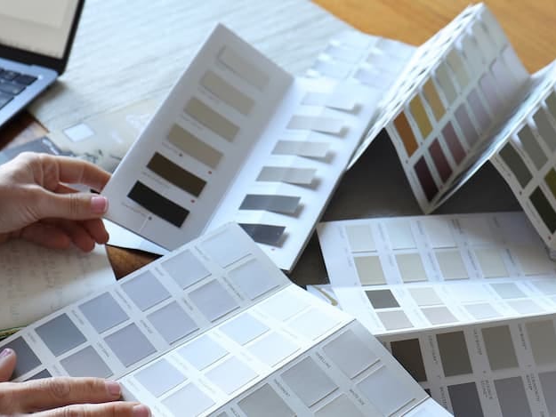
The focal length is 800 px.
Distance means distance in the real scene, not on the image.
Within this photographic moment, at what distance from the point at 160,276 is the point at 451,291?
0.30 m

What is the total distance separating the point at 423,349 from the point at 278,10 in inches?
29.4

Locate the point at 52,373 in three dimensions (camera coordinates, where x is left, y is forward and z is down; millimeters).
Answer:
(201, 705, 147)

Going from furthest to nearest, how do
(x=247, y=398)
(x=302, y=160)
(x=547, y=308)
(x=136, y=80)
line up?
(x=136, y=80), (x=302, y=160), (x=547, y=308), (x=247, y=398)

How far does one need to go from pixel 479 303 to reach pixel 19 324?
0.46 metres

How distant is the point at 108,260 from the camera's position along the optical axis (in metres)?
0.87

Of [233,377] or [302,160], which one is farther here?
[302,160]

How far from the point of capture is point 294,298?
0.79 meters

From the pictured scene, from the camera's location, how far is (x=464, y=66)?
3.39 feet

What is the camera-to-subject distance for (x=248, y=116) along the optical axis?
1.01 metres

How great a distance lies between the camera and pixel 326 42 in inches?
50.2

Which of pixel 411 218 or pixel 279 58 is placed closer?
pixel 411 218

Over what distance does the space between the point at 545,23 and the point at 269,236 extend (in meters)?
0.72

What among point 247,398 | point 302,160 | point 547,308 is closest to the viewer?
point 247,398

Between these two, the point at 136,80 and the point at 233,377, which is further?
the point at 136,80

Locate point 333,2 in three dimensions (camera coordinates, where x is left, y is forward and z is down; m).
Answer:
(-0.09, 1.37, -0.35)

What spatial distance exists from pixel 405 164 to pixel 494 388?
28 cm

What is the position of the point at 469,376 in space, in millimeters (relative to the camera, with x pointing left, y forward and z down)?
(-179, 762, 158)

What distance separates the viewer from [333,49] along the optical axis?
1.23 m

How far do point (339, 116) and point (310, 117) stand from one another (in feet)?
0.12

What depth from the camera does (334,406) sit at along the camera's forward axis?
2.27ft

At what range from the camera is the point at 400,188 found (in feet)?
3.27

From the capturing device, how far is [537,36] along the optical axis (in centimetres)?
130
